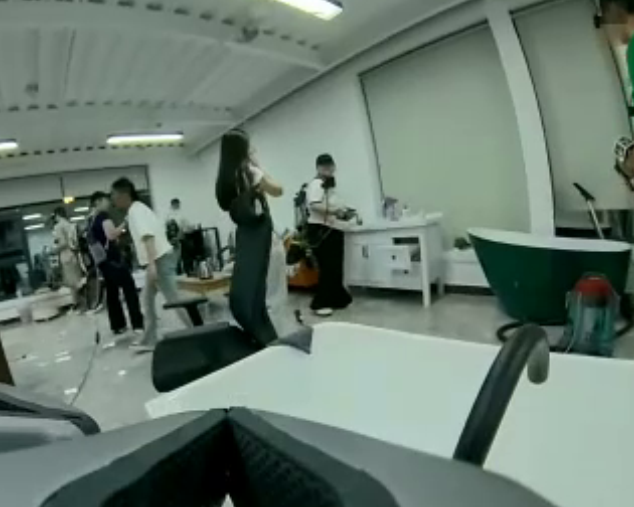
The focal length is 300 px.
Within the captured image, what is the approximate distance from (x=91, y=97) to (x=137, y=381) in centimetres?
341.9

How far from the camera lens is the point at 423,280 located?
2874mm

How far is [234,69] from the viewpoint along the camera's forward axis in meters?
3.365

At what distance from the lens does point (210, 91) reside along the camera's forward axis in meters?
3.788

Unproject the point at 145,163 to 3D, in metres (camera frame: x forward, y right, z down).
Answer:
(4.885, -3.081, -1.711)

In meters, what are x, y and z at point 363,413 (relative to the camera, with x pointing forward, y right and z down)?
(0.934, 0.166, 0.507)

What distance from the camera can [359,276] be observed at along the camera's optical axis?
335.8 centimetres

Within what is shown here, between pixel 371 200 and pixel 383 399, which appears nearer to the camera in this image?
pixel 383 399

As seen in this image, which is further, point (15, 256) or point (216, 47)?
point (15, 256)

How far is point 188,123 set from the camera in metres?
4.118

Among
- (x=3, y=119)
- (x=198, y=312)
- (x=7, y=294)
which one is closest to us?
(x=198, y=312)

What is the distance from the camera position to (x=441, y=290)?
3.207 m

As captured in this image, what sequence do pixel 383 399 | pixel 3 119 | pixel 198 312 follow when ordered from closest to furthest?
1. pixel 383 399
2. pixel 198 312
3. pixel 3 119

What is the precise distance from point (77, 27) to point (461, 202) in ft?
12.265

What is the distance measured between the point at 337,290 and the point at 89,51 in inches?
134.09

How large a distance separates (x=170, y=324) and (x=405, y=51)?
4025mm

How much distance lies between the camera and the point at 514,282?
222.7 centimetres

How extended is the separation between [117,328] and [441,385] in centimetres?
332.4

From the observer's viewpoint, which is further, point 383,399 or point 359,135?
point 359,135

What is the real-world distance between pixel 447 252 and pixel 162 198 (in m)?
4.505

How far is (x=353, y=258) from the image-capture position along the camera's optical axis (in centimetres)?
338.8

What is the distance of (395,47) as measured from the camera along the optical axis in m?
3.088

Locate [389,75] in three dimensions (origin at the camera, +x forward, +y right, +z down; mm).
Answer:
(3299, 904, -2008)
